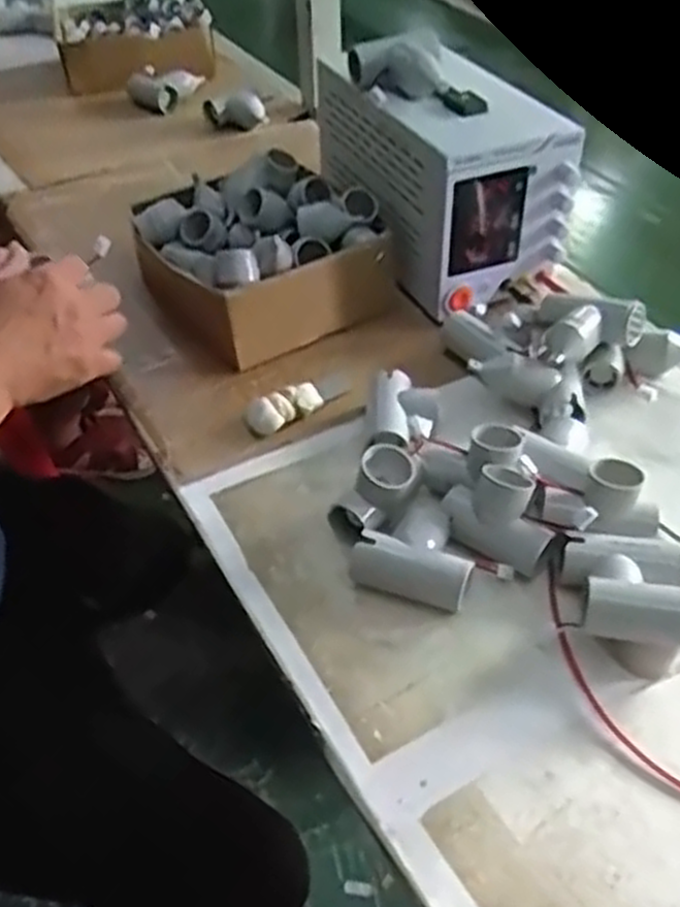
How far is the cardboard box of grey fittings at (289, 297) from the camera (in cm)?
74.4
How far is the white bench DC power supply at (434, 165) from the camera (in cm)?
75.1
